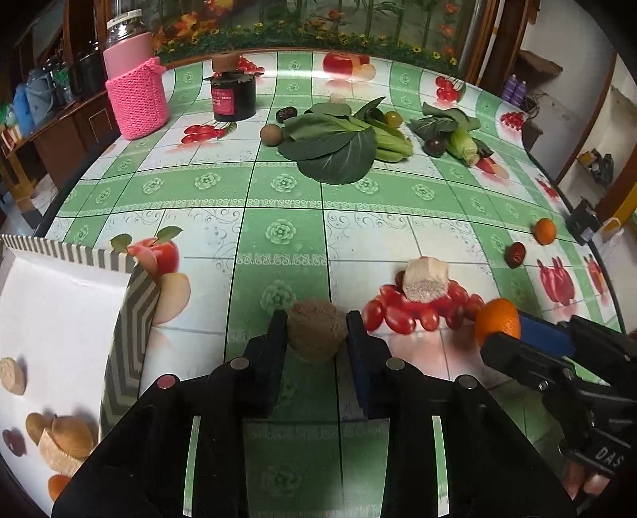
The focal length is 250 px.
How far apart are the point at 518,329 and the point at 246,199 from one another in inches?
7.90

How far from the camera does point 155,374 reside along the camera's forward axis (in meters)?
0.104

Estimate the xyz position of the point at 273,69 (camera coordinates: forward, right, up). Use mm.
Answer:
(319, -71, 325)

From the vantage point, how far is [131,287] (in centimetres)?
9.5

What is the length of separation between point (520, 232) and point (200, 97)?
50.1 centimetres

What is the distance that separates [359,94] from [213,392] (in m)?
0.430

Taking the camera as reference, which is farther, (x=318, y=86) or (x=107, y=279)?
(x=318, y=86)

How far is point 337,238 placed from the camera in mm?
167

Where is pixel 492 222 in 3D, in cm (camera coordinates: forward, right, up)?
(20.1, 18.0, 3.9)

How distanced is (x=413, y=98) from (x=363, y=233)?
1.153 feet

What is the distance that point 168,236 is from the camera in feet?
0.512

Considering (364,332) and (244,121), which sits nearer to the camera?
(364,332)

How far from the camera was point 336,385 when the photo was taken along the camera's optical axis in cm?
11.5

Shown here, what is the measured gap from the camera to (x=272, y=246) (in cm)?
15.9

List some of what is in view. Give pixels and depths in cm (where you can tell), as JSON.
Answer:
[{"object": "pink knit-covered jar", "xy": [135, 87]}, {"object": "white box", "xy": [59, 318]}, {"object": "rough brown fruit", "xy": [316, 337], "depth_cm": 10.7}, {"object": "black jar", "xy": [233, 93], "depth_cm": 22.8}, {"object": "pale cut chunk", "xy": [425, 279], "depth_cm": 12.5}]

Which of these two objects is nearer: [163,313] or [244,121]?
[163,313]

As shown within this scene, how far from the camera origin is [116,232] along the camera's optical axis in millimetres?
153

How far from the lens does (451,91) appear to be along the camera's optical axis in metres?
0.332
